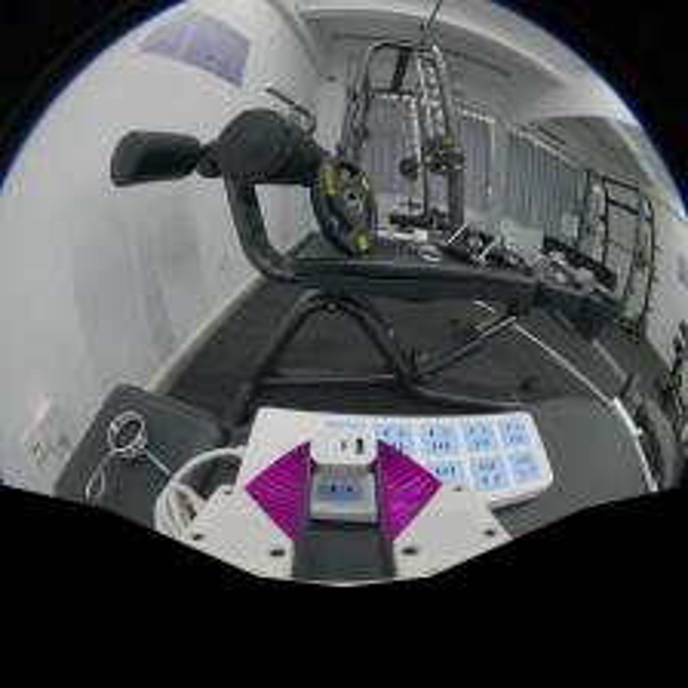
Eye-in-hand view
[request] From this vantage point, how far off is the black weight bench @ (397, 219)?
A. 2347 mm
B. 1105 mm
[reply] A.
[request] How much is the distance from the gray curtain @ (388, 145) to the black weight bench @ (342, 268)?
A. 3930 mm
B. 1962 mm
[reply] A.
